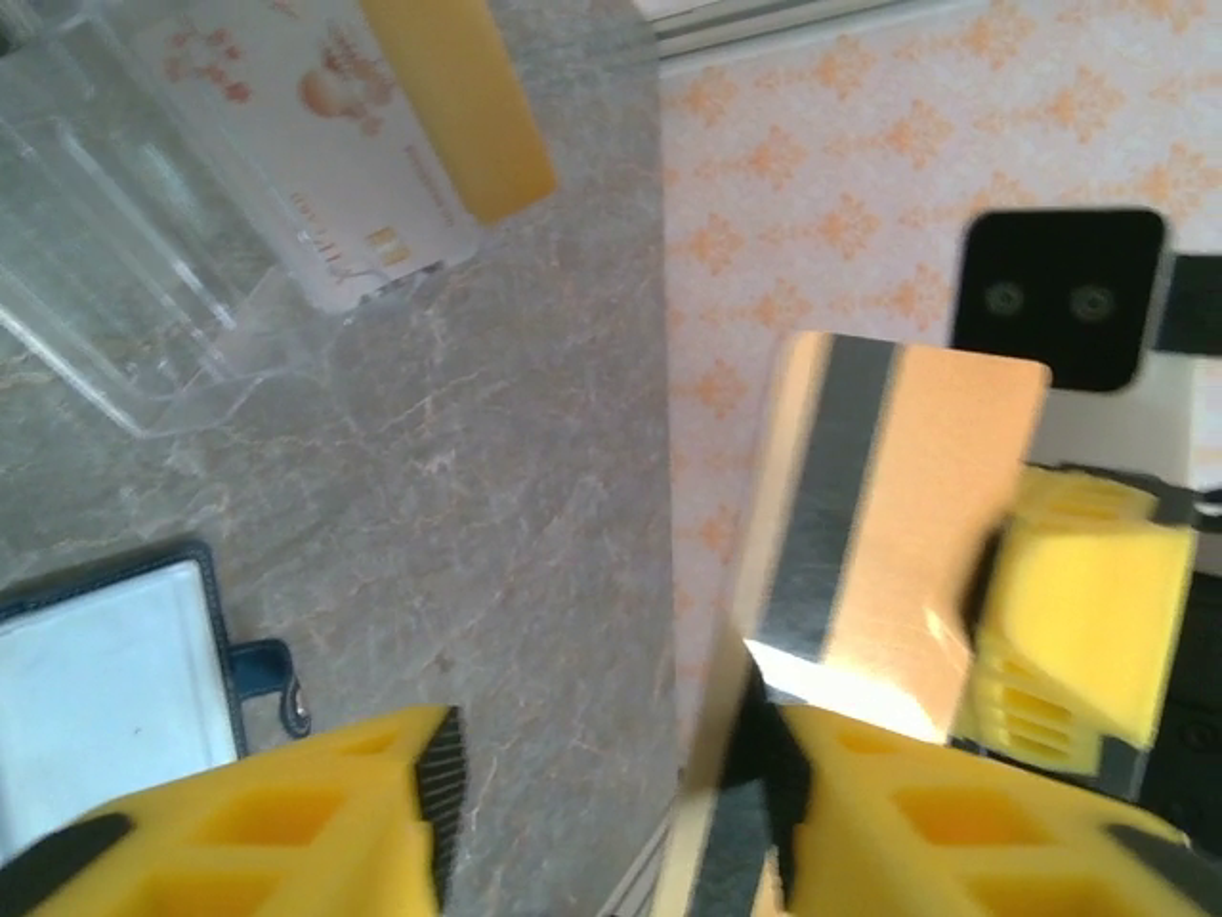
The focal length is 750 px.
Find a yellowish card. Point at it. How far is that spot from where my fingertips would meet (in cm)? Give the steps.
Where the fingertips would meet: pixel (611, 738), depth ≈ 9.4 cm
Yellowish card: pixel (459, 96), depth ≈ 21.5 cm
Forward = object depth − fingertip depth = 21.5 − 9.4 = 12.1 cm
Right of the fingertips ≈ -4.2 cm
Down from the fingertips ≈ -13.9 cm
Straight-line distance = √(forward² + right² + down²) = √(12.1² + (-4.2)² + (-13.9)²) = 18.9 cm
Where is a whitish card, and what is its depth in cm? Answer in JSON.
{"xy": [335, 163], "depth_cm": 21.1}
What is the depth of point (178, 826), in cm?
6.2
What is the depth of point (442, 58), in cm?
20.8
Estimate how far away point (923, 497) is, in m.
0.105
